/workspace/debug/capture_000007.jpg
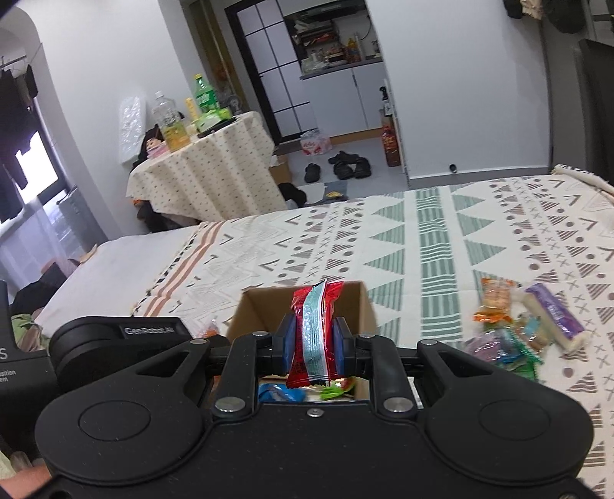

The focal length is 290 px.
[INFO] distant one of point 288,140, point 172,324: point 288,140
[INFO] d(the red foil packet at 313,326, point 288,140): 354.2 centimeters
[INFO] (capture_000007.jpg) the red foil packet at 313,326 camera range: 11.9 centimeters
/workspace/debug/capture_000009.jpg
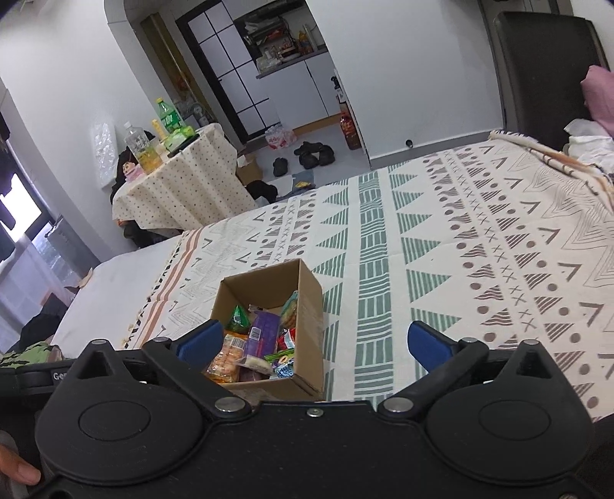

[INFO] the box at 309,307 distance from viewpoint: 40.0 centimeters
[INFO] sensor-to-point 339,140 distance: 226.8 centimeters
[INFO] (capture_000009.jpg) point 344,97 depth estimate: 164.2 centimeters
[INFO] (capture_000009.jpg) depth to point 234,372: 35.8 centimeters
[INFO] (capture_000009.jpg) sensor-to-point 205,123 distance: 293.0 centimeters
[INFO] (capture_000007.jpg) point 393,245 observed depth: 51.6 centimeters
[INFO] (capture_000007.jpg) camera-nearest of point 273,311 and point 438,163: point 273,311
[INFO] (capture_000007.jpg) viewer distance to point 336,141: 270.8 centimeters
